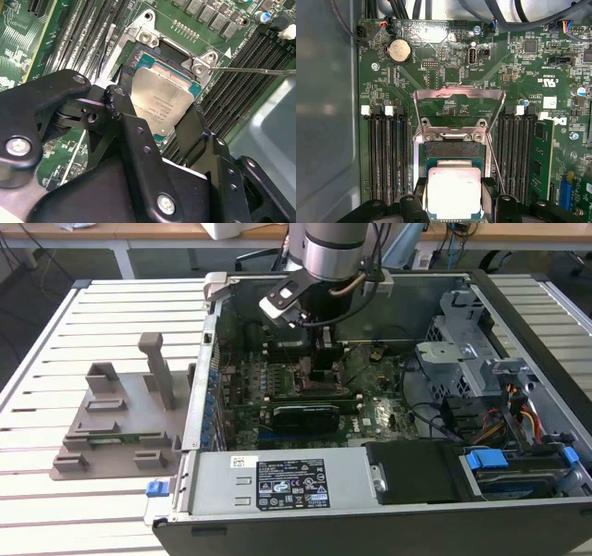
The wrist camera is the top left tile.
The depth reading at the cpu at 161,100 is 0.148 metres.
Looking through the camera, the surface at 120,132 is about 0.086 metres away.
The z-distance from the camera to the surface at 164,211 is 0.062 metres.
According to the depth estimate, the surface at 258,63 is 0.171 metres from the camera.
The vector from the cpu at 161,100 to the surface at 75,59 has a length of 0.073 metres.
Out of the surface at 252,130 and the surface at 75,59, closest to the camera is the surface at 75,59.
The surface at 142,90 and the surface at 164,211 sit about 0.092 metres from each other.
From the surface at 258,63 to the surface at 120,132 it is 0.135 metres.
